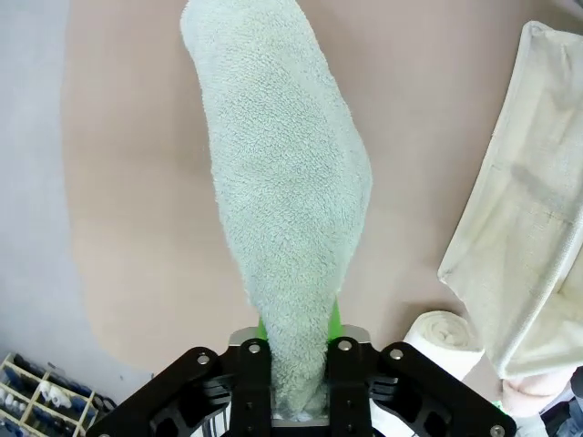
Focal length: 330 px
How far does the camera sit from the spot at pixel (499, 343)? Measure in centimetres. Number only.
19.8
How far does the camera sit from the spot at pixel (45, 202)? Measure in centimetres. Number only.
129.6
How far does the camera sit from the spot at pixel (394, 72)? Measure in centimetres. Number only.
22.9
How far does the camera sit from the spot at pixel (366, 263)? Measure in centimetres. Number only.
31.6
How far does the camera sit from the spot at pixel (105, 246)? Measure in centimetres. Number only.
31.9
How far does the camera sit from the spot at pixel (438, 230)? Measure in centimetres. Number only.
29.6
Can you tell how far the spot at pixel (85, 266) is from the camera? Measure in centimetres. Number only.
33.5
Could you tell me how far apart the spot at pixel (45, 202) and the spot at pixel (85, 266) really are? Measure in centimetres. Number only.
136.0
